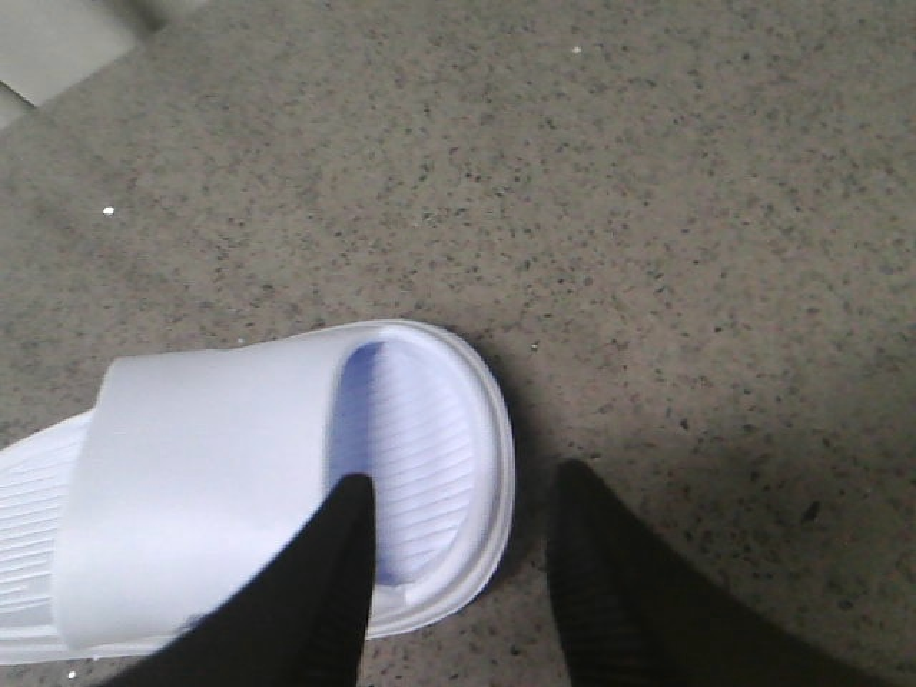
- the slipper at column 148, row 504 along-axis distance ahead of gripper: 0.067 m
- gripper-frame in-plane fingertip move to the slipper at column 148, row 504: left by 0.086 m, then down by 0.042 m
